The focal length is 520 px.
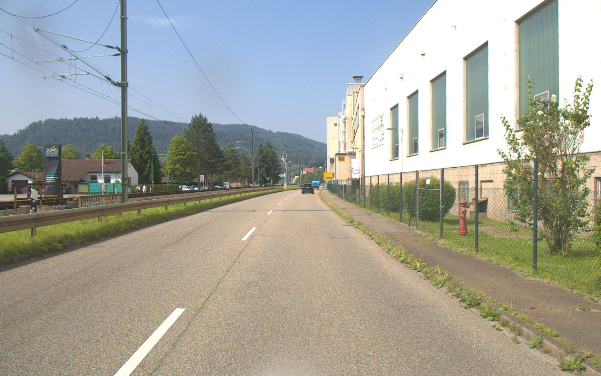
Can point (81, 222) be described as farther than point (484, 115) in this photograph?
No

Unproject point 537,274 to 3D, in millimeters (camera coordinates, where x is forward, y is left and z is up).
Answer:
(8587, -3922, -1360)

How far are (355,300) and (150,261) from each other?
16.0ft

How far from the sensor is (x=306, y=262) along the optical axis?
409 inches

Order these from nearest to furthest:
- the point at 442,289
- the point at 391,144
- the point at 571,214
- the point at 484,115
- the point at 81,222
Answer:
the point at 442,289, the point at 571,214, the point at 81,222, the point at 484,115, the point at 391,144

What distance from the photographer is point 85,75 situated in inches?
1067

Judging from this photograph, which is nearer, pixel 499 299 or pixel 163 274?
pixel 499 299

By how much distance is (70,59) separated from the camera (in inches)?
1065

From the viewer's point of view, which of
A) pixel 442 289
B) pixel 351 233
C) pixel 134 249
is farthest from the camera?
pixel 351 233

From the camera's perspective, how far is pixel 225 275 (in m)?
8.77

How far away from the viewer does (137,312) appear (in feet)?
20.5

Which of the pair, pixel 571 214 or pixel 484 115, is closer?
pixel 571 214

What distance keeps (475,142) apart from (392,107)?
18034mm

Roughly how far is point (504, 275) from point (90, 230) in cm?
1052

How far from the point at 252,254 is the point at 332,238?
4074 mm

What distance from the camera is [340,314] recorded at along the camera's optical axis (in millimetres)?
6264

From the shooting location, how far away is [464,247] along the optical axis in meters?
12.3

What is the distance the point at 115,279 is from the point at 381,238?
7991mm

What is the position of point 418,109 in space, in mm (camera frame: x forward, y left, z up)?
(33062, -7544, 4773)

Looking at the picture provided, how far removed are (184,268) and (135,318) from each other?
3.43 meters

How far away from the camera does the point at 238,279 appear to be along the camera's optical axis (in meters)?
8.39

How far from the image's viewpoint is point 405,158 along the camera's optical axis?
1446 inches

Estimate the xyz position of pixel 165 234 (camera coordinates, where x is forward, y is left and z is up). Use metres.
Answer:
(15.41, 4.00, -1.31)
